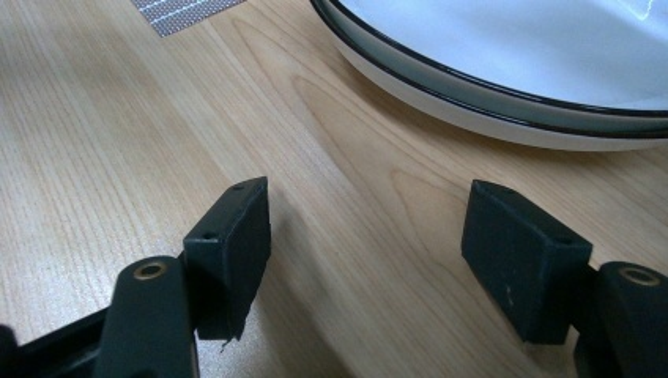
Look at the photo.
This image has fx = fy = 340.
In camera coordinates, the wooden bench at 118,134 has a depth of 12.8 centimeters.
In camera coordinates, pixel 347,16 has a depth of 9.8 centimeters.
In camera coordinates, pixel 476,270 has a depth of 9.9 centimeters.
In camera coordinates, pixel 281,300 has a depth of 9.8 centimeters.
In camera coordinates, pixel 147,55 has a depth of 15.0 centimeters.
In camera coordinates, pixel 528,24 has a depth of 14.3 centimeters.
